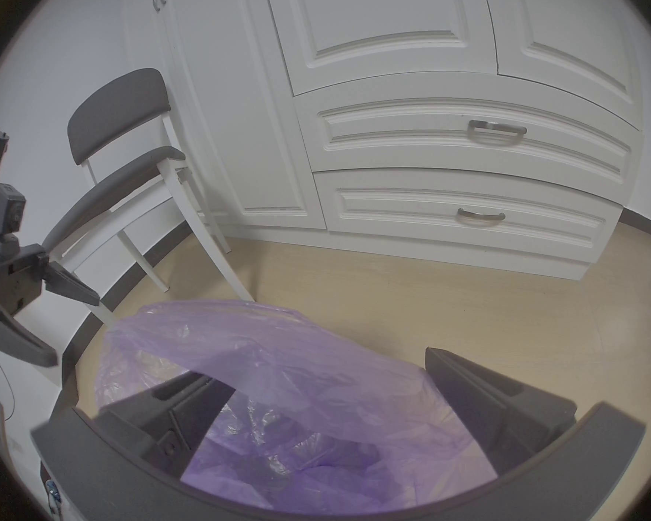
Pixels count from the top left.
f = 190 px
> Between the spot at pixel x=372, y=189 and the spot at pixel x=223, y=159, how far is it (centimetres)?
49.0 cm.
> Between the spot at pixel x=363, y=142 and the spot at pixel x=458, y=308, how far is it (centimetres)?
42.3 cm.
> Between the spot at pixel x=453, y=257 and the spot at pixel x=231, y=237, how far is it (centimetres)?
91.3 cm.
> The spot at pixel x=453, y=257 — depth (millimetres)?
453 mm.
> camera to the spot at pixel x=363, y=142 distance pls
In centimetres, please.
35.5 cm.
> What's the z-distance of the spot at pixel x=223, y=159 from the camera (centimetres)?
54.2 cm.
